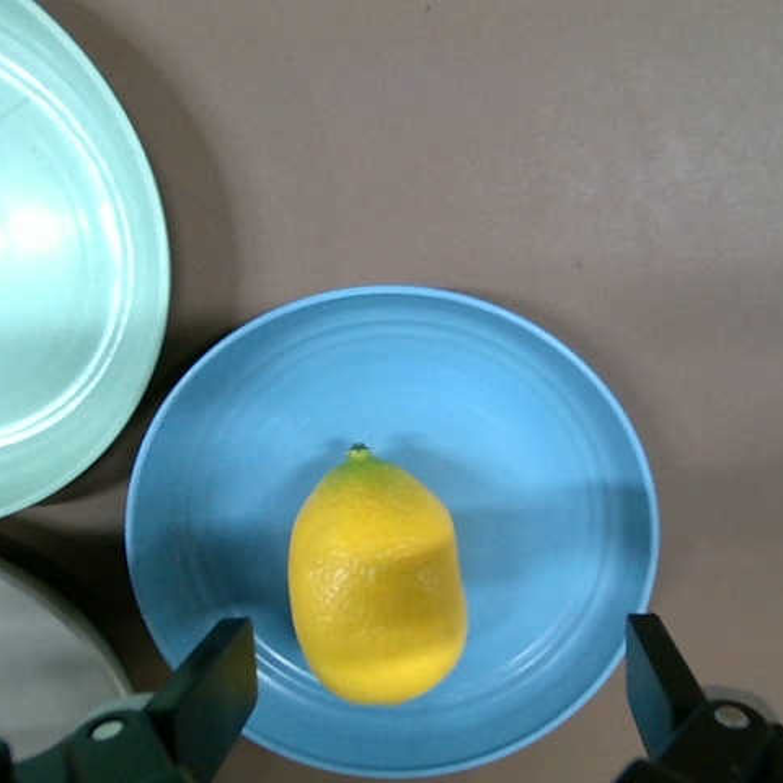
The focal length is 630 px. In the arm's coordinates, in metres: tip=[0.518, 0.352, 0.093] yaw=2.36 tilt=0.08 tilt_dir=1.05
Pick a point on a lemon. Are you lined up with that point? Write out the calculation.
Lemon: pixel (377, 581)
Going straight down, the gripper lands at: (446, 544)
Error right in the image ≈ -0.021 m
Error up in the image ≈ -0.004 m
Image right, in the arm's axes = (cos(yaw), sin(yaw)) = (cos(2.36), sin(2.36)) = (-0.710, 0.704)
Image up, in the arm's axes = (-sin(yaw), cos(yaw)) = (-0.704, -0.710)
Move = error right × image right + error up × image up = -0.021 × (-0.710, 0.704) + (-0.004) × (-0.704, -0.710) = (0.018, -0.012) m
Target = tip + move = (0.518, 0.352) + (0.018, -0.012) = (0.536, 0.340) m
Length of the move = √(0.018² + (-0.012)²) = 0.022 m
Lined up (within 0.02 m)? 0.022 ≥ 0.02, so no
